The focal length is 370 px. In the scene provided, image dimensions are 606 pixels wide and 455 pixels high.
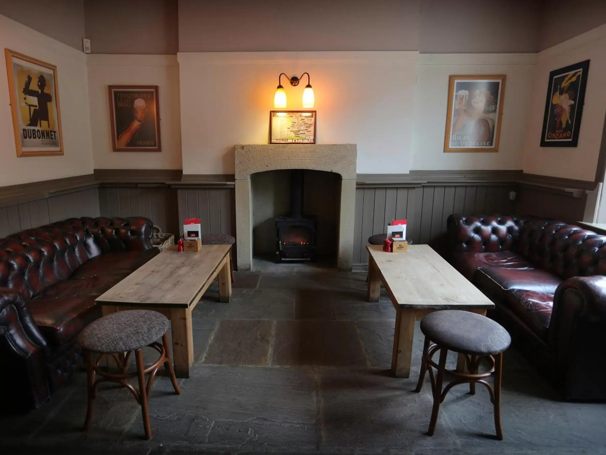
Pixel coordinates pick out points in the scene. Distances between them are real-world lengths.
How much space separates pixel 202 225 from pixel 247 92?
1725mm

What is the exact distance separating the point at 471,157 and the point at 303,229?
2.35 metres

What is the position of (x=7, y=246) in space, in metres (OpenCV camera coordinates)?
(-2.27, 0.15, 2.83)

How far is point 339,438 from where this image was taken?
2.04m

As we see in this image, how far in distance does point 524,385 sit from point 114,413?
2.60 m

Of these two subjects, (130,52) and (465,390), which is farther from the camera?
(130,52)

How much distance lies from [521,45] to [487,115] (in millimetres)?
872

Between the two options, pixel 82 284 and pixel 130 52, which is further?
pixel 130 52

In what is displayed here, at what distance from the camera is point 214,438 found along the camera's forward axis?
2.02 m

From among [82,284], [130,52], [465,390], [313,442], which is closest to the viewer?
[313,442]

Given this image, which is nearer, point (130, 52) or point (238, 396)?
point (238, 396)

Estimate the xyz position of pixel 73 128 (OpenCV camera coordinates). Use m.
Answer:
(-2.65, -1.14, 4.28)

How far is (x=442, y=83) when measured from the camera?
462 cm

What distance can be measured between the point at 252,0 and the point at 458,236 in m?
3.53

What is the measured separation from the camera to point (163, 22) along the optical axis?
4425 millimetres

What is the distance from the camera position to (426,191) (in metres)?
4.84

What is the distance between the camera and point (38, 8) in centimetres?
364

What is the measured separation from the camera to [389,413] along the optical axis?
223 cm

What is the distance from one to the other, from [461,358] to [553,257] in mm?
1661

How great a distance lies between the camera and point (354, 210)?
184 inches

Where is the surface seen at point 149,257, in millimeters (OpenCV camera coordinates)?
(-1526, 300, 3695)

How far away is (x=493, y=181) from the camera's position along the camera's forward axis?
4794 mm

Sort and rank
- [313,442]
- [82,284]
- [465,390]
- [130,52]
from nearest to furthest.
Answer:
[313,442] < [465,390] < [82,284] < [130,52]
